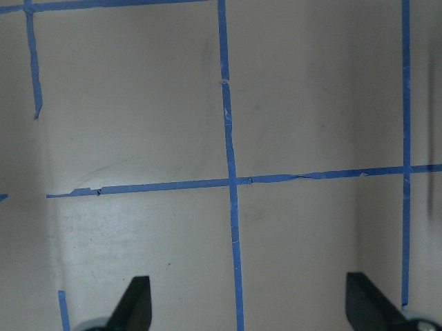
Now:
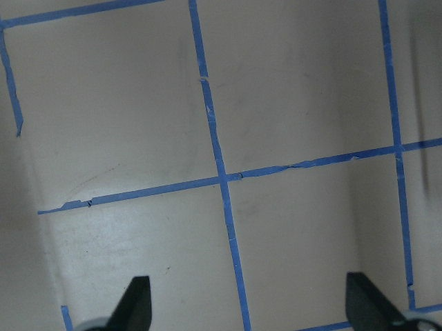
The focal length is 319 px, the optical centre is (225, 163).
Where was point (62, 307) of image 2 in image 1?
[59, 292]
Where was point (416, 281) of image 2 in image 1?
[410, 301]
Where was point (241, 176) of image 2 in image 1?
[251, 180]
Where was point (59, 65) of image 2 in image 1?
[84, 53]
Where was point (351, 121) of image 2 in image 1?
[363, 138]
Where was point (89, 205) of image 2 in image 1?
[98, 193]
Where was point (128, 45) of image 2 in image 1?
[154, 41]
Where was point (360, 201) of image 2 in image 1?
[365, 217]
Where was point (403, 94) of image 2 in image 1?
[417, 117]
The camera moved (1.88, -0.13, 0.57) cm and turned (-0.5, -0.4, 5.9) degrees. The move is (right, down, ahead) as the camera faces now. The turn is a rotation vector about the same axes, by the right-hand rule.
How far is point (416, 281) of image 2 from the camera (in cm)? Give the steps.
In image 1: (410, 301)
Lens distortion: small
With the camera's turn undone = (410, 301) rotated by (0.5, 0.4, -5.9) degrees = (425, 278)
Parallax in x = 425 - 416 = 9 px, too small to triangulate
Depth ≈ 45.0 cm
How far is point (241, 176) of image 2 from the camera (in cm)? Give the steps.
In image 1: (251, 180)
Lens distortion: small
With the camera's turn undone = (251, 180) rotated by (0.5, 0.4, -5.9) degrees = (255, 174)
Parallax in x = 255 - 241 = 14 px
Pixels from centre = 255 - 225 = 30 px
Depth = (focal length × move right - pixels from centre × move ahead) / parallax = (319 × 1.88 - 30 × 0.57) / 14 = (599.72 - 17.1) / 14 = 582.62 / 14 = 41.6 cm
